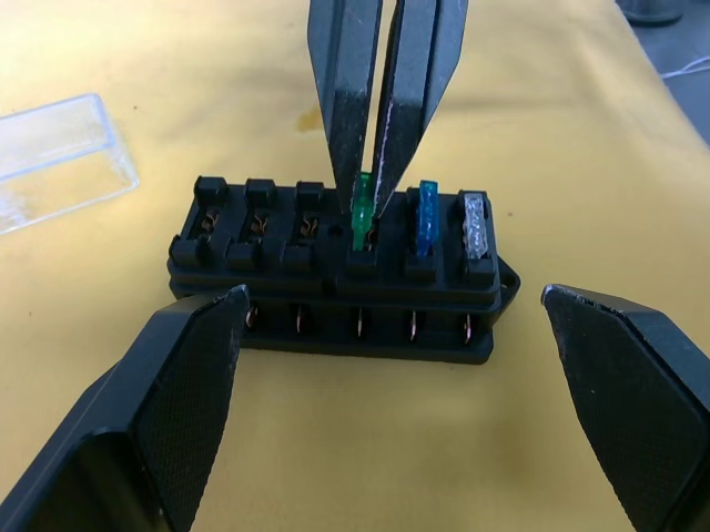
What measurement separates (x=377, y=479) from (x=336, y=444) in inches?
0.50

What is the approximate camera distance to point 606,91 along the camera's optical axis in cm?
19.1

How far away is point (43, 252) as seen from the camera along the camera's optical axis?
144 mm

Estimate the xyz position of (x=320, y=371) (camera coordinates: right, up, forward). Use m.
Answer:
(-0.010, -0.028, 0.119)

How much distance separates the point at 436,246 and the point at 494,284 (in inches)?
0.68

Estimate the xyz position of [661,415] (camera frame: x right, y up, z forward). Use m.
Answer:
(0.046, -0.022, 0.064)

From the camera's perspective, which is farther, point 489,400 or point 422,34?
point 489,400

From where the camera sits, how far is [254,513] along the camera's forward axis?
9.7 cm

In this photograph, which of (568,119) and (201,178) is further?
(568,119)

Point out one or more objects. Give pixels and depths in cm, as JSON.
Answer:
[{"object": "green fuse", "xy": [362, 216], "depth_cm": 10.5}, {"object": "fuse box", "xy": [338, 267], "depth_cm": 10.9}]

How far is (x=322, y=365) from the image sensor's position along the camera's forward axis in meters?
0.121

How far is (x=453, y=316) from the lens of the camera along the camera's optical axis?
0.366 ft

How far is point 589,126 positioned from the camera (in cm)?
17.6

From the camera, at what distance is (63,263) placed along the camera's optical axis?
0.141m

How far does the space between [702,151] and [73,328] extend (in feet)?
0.763

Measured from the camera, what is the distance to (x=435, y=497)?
99mm

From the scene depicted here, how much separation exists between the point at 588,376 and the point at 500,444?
33 millimetres

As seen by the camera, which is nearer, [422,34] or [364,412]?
[422,34]
